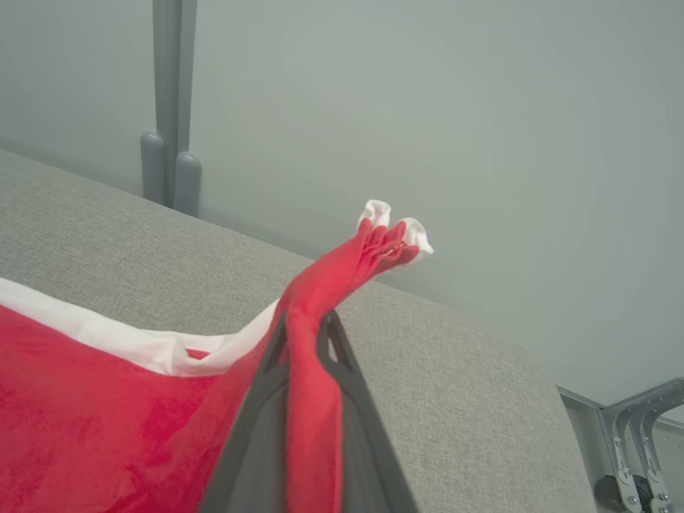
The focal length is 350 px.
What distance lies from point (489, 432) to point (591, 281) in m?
0.418

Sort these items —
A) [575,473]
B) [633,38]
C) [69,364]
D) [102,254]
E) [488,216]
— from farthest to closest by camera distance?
[488,216] → [633,38] → [575,473] → [102,254] → [69,364]

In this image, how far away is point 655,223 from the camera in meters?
0.491

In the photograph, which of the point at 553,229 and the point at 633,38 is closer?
the point at 633,38

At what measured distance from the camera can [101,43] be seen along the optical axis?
450 millimetres

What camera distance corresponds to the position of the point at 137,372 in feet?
0.567

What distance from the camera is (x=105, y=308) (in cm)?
20.5

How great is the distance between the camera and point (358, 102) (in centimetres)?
45.8

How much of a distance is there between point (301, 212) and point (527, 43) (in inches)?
13.85

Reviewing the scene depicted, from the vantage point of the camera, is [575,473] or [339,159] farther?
[339,159]

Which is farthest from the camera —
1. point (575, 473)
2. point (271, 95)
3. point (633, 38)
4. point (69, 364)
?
point (271, 95)

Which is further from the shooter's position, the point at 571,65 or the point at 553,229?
the point at 553,229

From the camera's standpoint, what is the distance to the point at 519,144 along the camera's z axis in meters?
0.460

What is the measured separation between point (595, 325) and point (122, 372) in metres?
0.709

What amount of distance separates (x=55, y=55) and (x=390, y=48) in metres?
0.466

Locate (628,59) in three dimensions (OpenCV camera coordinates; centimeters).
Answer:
(28.6, -19.7, 38.7)

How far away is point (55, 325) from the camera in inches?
6.82

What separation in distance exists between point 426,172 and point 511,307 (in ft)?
0.994

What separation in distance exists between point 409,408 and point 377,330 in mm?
66

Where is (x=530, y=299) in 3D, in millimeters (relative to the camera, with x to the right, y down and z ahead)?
(313, 74, 617)

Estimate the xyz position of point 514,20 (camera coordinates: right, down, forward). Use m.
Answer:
(0.171, -0.235, 0.382)

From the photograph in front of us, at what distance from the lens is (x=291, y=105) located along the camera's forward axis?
47.4 centimetres

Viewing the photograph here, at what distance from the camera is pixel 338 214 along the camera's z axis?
0.574 m
